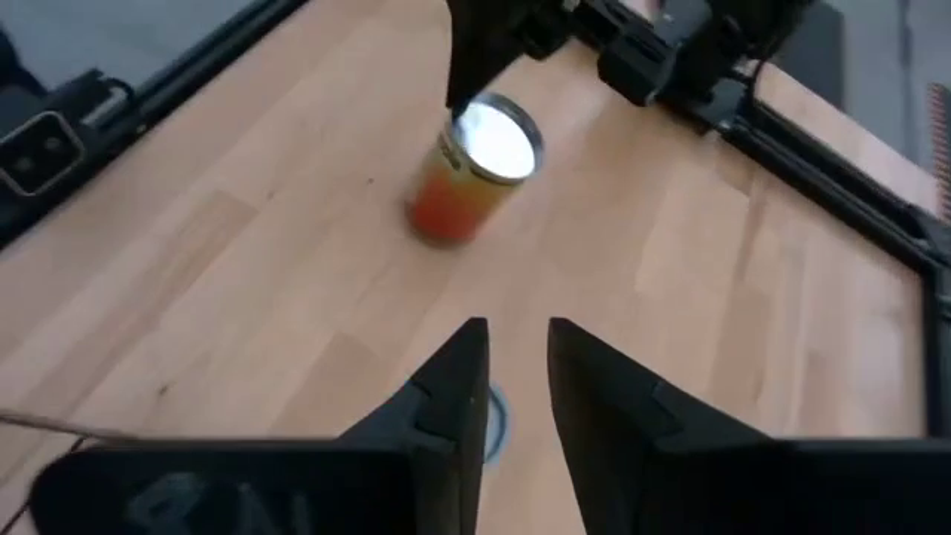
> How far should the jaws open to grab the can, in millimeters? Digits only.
59
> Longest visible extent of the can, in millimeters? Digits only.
120
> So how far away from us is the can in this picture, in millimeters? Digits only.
299
